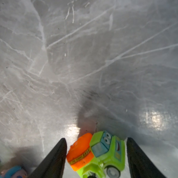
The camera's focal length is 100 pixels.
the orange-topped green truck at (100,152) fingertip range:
1.3cm.
